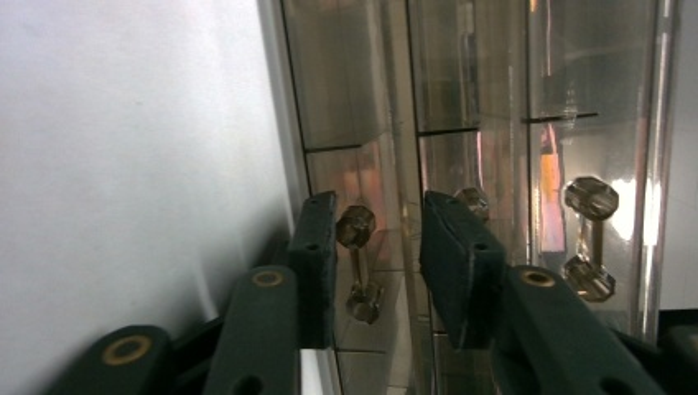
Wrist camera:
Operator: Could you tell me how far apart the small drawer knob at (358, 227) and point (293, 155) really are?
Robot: 1.1 in
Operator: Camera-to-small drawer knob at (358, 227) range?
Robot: 3.9 in
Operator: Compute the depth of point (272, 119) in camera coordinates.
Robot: 4.0 in
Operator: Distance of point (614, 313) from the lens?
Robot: 3.8 in
